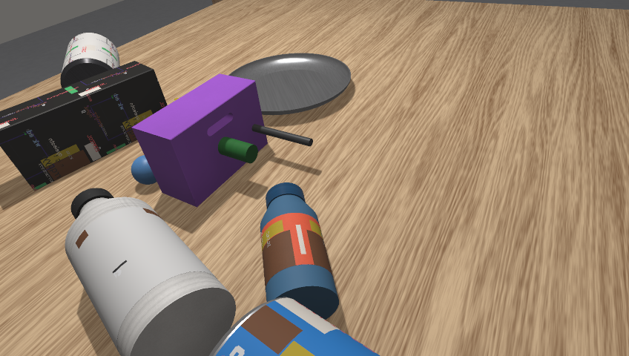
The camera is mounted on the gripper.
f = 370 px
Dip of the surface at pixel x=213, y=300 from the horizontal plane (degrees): 90°
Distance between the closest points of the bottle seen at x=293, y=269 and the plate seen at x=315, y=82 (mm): 142 mm
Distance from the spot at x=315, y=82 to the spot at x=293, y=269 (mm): 323 mm
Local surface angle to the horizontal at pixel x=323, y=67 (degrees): 23°
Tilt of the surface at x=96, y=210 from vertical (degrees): 88°
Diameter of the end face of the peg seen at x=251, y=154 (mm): 17 mm
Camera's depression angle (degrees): 40°
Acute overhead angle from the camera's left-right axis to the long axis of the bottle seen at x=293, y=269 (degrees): 80°
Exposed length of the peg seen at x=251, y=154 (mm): 31 mm
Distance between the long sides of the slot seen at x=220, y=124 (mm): 8 mm
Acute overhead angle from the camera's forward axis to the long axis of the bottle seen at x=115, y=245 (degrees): 39°
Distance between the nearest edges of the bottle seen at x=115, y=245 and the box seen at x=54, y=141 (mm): 114 mm
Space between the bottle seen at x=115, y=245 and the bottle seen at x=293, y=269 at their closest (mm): 18 mm
